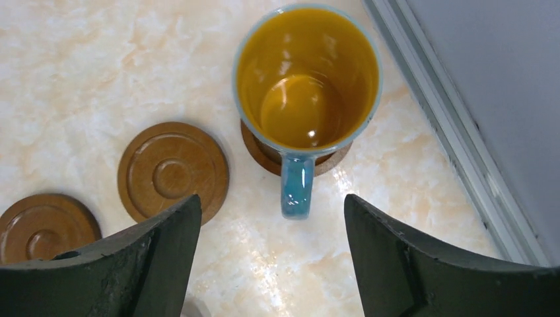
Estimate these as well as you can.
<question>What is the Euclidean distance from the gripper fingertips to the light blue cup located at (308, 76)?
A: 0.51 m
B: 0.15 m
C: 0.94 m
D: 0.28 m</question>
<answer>B</answer>
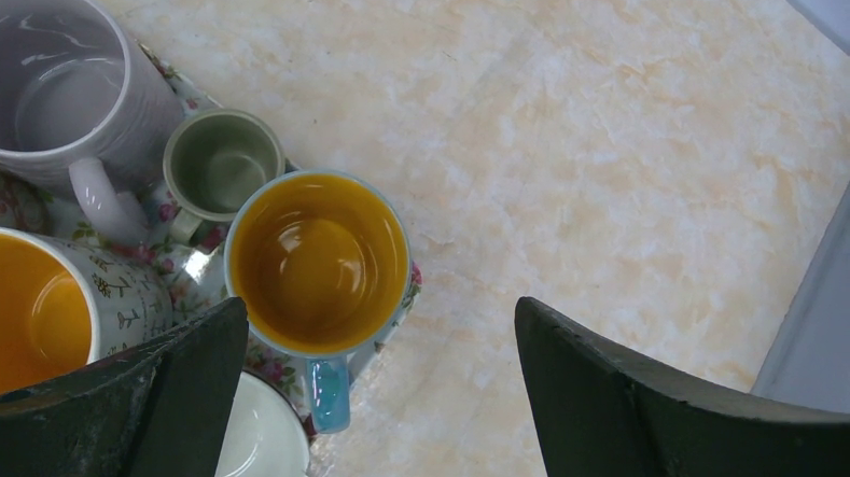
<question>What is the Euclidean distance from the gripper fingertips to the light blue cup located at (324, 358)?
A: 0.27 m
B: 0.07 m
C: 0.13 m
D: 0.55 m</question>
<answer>B</answer>
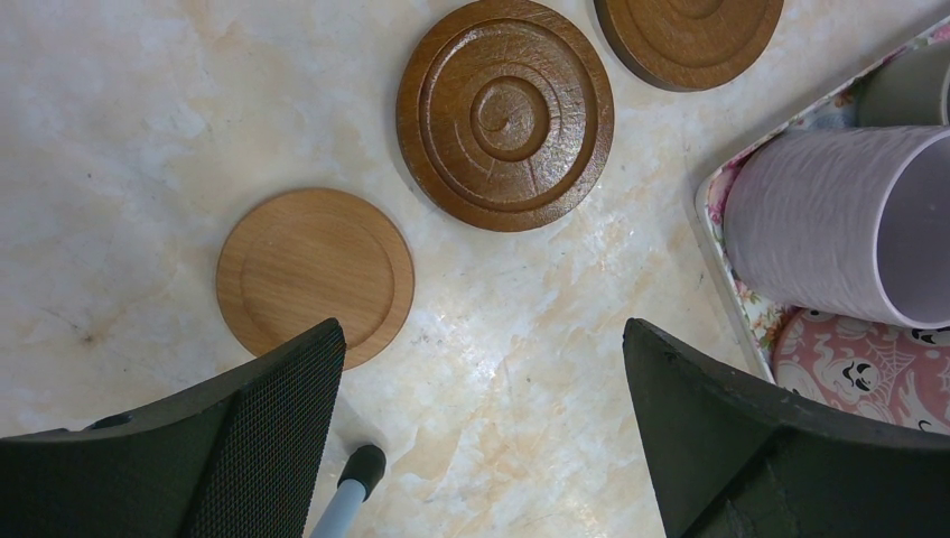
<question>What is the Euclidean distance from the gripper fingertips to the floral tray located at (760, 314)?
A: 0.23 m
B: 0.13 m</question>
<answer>A</answer>
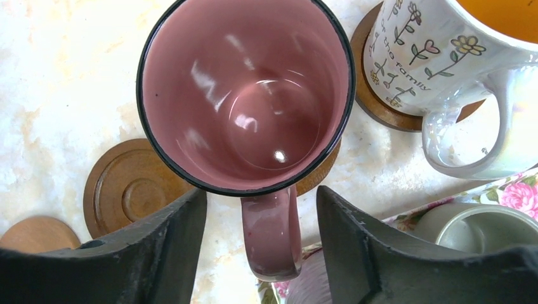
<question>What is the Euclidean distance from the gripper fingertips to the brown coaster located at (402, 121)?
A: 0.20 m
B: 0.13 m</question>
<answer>B</answer>
